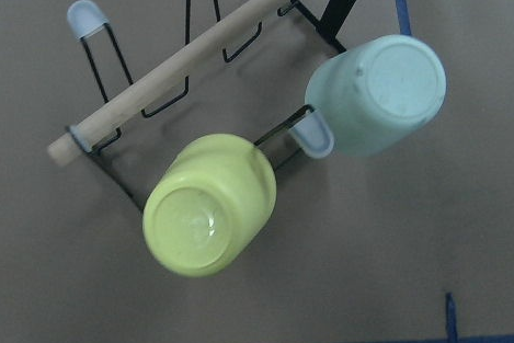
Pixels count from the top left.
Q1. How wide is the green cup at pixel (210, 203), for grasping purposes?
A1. 59 millimetres

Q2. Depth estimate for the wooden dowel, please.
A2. 280 millimetres

